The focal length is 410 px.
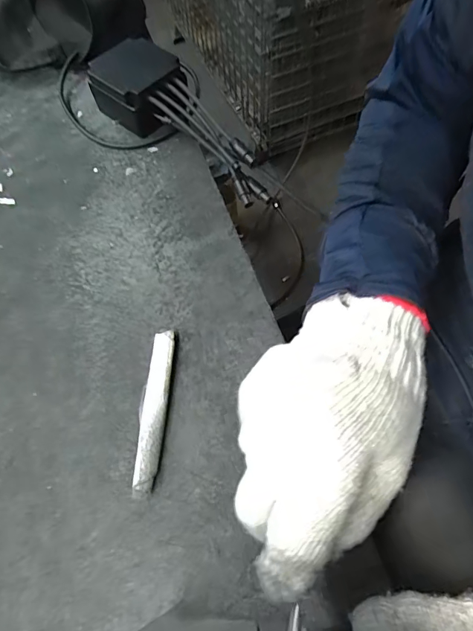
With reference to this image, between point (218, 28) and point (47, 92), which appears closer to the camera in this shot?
point (47, 92)

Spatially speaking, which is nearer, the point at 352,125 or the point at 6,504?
the point at 6,504

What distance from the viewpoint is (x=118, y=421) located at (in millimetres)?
301

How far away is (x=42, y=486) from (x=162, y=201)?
263mm

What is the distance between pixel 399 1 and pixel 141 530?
5.110 ft

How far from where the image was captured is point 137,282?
358mm

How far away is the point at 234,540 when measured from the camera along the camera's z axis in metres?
0.26

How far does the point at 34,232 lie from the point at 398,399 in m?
0.35

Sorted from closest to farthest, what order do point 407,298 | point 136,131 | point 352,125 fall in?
point 407,298, point 136,131, point 352,125

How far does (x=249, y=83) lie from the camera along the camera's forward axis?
4.699 feet

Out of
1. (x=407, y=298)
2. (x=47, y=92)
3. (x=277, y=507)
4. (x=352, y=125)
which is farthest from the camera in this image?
(x=352, y=125)

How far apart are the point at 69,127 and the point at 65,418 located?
33.0 centimetres

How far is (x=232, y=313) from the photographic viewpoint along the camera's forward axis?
337mm

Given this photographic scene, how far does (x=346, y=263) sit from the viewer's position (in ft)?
0.86

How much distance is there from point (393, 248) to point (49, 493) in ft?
0.92

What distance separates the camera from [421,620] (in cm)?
18.7

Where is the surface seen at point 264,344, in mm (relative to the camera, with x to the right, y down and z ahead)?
(22, 22, 325)

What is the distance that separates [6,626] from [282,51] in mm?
1368

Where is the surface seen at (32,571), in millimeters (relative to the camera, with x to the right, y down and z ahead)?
(-129, 161, 261)

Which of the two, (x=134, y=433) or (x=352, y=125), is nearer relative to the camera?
(x=134, y=433)

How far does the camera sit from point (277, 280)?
1.26 metres

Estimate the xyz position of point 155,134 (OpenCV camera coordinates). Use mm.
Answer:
(-86, -193, 442)

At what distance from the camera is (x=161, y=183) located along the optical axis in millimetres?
412
